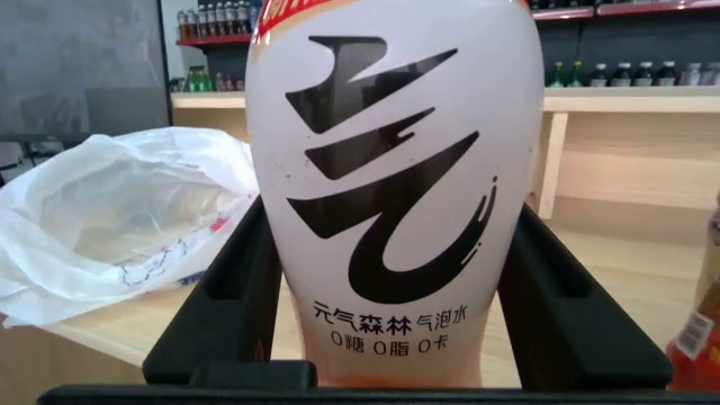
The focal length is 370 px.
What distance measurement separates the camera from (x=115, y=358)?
35.2cm

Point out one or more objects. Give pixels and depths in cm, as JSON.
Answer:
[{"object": "bottle", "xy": [387, 192], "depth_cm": 7.0}, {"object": "bag", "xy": [118, 219], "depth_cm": 56.4}]

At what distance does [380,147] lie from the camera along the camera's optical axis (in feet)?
0.220

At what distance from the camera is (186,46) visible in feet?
8.022

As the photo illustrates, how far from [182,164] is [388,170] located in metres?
0.566

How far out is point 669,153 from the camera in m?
0.537

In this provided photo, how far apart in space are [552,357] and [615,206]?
61.3 cm

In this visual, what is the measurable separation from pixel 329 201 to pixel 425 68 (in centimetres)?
3.0

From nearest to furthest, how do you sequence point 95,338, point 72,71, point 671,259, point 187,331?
point 187,331 → point 95,338 → point 671,259 → point 72,71

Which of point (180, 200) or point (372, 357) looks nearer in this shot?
point (372, 357)

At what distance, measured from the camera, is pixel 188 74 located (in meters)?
2.488

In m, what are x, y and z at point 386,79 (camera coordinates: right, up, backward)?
(0.005, 0.021, -0.063)

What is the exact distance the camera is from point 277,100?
70 mm

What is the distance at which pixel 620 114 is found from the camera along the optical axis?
538 mm

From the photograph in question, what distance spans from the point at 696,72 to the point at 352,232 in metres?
2.152

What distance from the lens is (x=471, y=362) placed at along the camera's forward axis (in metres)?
0.100

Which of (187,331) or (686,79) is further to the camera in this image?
(686,79)

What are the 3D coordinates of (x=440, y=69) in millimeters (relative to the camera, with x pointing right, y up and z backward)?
(14, 22, -63)
